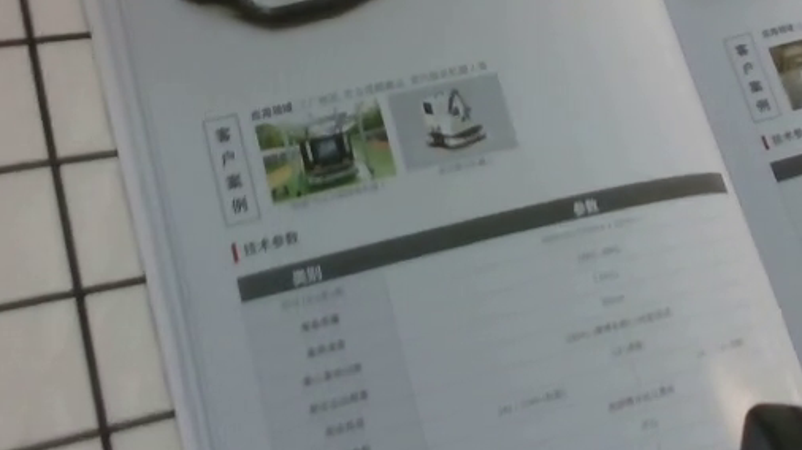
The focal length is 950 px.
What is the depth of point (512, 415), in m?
0.322
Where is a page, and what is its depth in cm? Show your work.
Location: (476, 339)
Edges: (149, 258), (711, 134)
Size in pixels = √((711 - 149)² + (258 - 134)²) = 576 px
Real size ≈ 21.6 cm
Distance = focal length · real size / size in pixels = 950 · 21.6 / 576 = 35.6 cm
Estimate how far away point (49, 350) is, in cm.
30.1
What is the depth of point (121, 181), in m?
0.324
